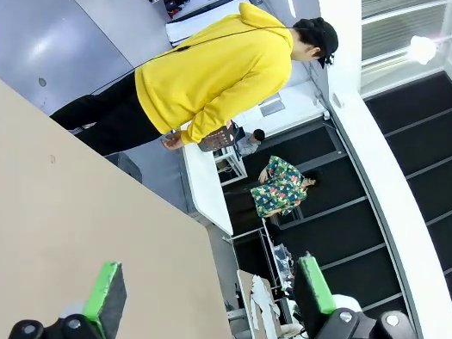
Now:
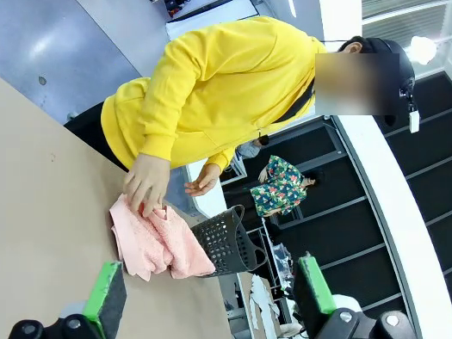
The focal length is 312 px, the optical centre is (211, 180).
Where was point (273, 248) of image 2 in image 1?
[273, 248]
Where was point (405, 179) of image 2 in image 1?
[406, 179]
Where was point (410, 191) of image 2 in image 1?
[410, 191]
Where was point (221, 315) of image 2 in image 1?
[222, 315]
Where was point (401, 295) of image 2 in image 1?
[402, 295]
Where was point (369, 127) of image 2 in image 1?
[369, 127]
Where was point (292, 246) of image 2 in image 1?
[292, 246]
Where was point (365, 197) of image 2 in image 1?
[365, 197]
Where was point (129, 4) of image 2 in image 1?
[129, 5]
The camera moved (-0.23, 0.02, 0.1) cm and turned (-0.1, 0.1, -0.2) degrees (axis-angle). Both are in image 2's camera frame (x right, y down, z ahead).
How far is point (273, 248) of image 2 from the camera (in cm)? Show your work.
Same point in image 1: (273, 248)
Lens distortion: small
Corrected for the turn = (273, 248) rotated by (0.1, -0.1, 0.2) degrees = (272, 248)
Parallax in x = 272 − 273 = -1 px, too small to triangulate
Depth ≈ 404.9 cm
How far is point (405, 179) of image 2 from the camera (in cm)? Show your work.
Same point in image 1: (406, 179)
Lens distortion: too large to triangulate
Depth ≈ 406.4 cm
